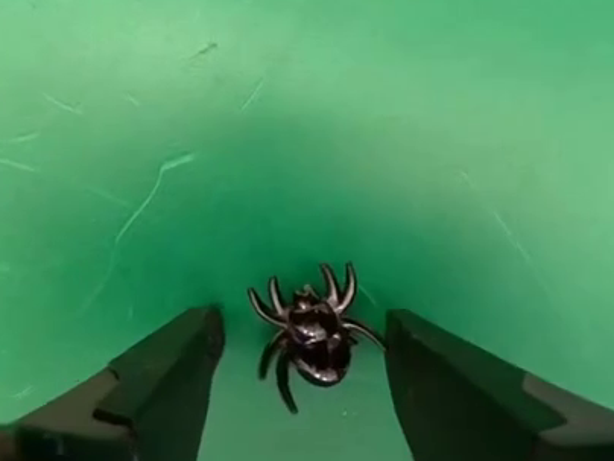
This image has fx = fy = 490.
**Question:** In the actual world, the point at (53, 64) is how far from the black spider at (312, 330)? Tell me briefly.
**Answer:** 73 millimeters or so.

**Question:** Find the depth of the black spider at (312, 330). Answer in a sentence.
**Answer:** It's 103 millimeters away.

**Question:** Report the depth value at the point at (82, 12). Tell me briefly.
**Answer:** Estimated at 89 millimeters.

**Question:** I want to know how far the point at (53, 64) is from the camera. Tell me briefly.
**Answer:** Around 89 millimeters.

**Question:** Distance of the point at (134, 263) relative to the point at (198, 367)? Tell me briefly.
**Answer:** Roughly 26 millimeters.

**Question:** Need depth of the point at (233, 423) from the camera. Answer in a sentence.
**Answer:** That's 104 millimeters.

